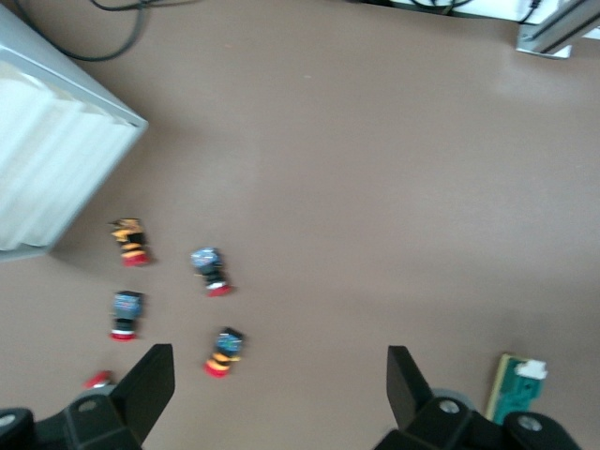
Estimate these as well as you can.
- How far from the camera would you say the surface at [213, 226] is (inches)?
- 23.8 inches.
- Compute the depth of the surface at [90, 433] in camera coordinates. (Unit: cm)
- 9.3 centimetres.
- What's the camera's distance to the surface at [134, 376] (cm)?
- 12.2 centimetres.
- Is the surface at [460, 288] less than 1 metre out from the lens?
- Yes.
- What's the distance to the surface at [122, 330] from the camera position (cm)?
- 59.2 centimetres.
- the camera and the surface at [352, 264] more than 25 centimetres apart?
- Yes.
